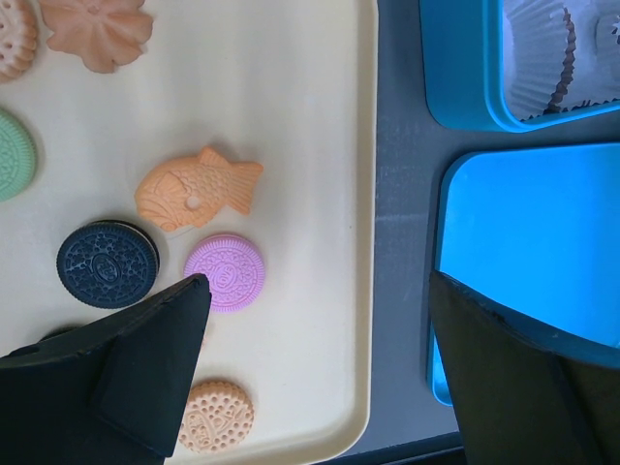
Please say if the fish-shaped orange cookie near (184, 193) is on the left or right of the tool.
left

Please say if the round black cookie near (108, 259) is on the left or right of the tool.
left

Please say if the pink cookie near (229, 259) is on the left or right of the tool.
left

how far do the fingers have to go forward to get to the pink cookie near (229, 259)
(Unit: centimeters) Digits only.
4.1

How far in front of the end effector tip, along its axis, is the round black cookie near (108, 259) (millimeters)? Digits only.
27

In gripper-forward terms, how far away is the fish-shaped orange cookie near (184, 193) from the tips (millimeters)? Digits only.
50

